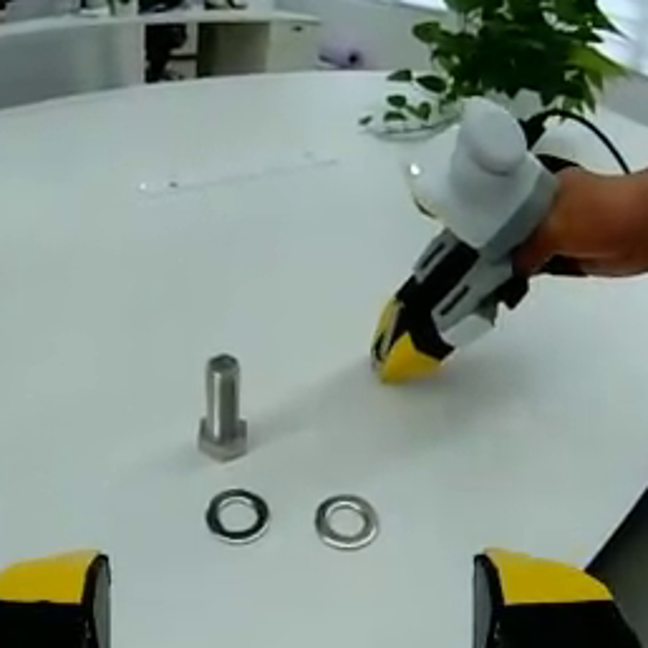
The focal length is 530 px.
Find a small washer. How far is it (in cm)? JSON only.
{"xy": [235, 497], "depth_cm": 30.2}
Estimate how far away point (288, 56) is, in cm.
293.9
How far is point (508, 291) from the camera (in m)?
0.30
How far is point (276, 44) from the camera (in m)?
2.86
